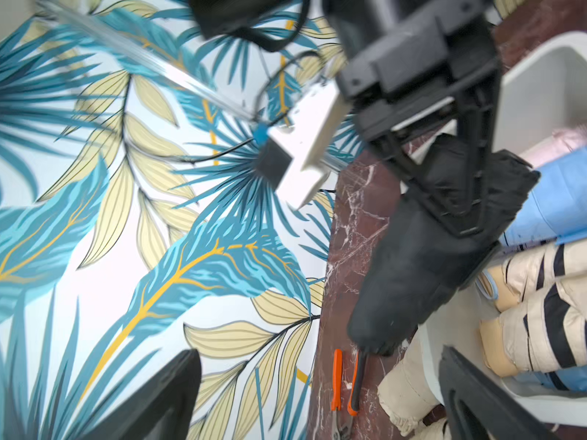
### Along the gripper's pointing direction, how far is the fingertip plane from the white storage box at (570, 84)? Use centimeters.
22.6 cm along the approach axis.

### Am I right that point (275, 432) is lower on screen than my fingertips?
Yes.

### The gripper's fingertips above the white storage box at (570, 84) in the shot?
No.

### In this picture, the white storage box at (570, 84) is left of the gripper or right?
I'm going with right.

